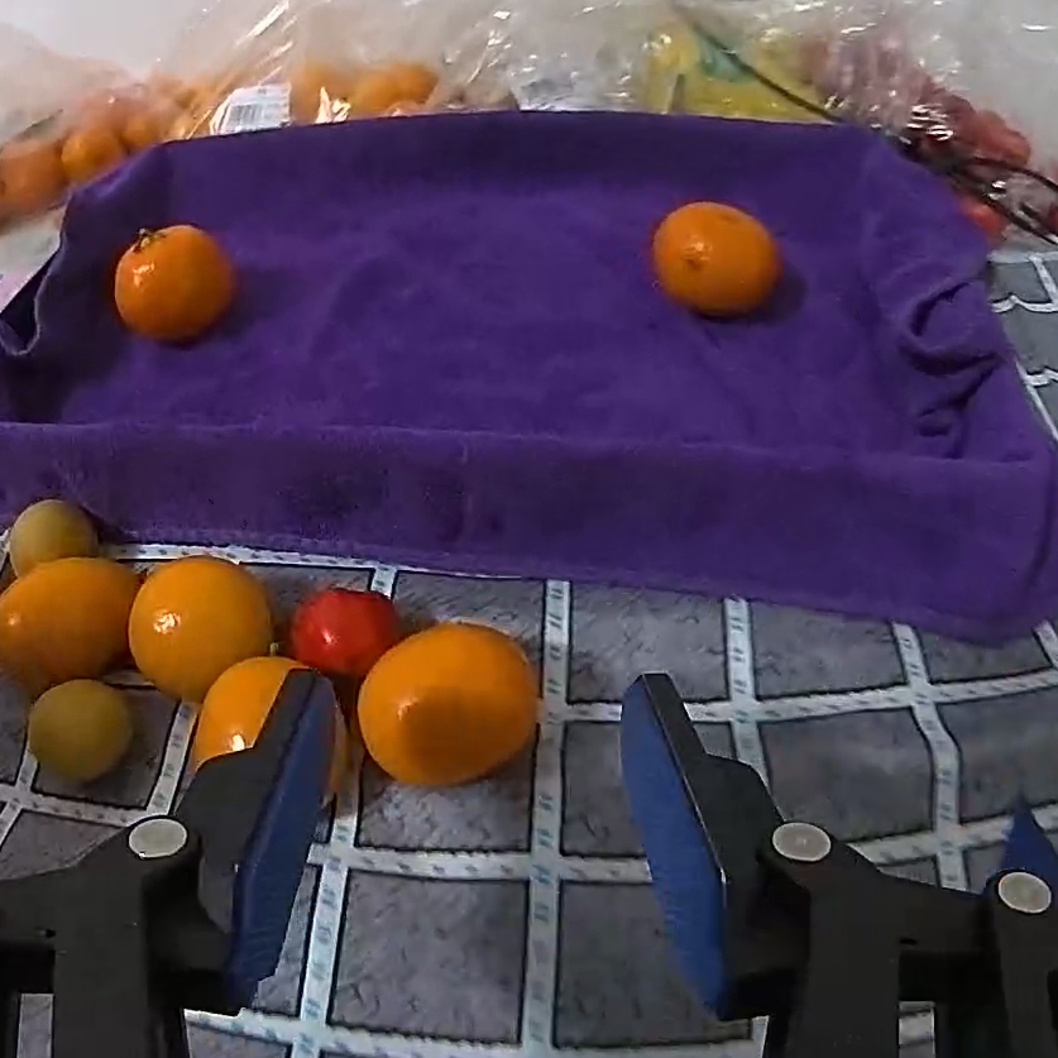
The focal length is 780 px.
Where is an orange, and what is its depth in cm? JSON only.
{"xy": [449, 703], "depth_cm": 14.5}
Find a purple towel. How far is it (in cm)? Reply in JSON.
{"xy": [449, 367], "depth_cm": 24.2}
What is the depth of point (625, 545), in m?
0.176
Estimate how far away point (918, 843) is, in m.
0.129
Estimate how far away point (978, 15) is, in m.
0.302
